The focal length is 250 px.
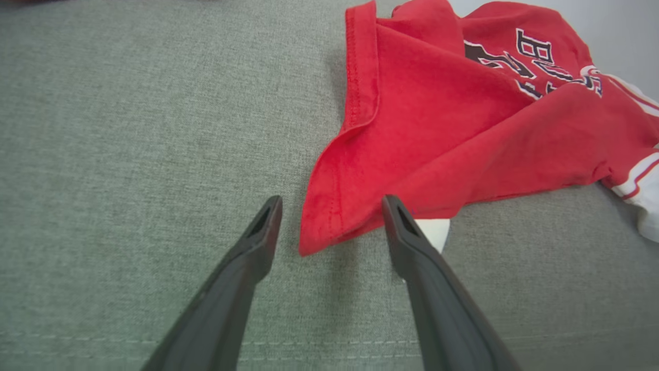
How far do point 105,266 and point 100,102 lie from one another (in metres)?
0.080

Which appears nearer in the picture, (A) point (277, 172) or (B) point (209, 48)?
(A) point (277, 172)

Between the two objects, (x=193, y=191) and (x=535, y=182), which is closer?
(x=193, y=191)

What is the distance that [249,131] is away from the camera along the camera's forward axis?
133 millimetres

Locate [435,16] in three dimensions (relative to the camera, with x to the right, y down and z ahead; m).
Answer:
(0.076, -0.114, 0.173)

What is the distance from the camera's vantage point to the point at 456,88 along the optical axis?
16.3 cm

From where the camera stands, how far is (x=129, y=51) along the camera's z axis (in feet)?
0.456

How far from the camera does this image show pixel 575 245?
15.6 cm

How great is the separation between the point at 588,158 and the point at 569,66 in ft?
0.534

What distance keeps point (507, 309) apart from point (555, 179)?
10.1 centimetres

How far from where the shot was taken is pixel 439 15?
0.175 metres

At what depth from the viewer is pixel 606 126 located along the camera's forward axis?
0.600 feet

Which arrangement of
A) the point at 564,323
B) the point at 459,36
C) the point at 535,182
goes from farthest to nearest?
the point at 459,36
the point at 535,182
the point at 564,323

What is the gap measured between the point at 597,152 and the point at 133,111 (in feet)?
0.987

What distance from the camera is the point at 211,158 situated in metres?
0.122

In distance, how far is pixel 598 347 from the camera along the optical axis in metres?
0.133

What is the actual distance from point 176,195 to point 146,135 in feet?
0.114

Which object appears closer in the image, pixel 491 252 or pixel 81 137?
pixel 81 137

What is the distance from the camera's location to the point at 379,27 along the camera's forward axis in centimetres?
14.4

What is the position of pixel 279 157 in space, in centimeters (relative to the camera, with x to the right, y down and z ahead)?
(-2.4, -1.1, 13.1)

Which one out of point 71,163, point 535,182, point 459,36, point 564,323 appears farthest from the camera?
point 459,36

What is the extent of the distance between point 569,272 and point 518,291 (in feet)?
0.149

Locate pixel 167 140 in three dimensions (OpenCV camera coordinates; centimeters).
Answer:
(-7.7, -1.9, 12.1)
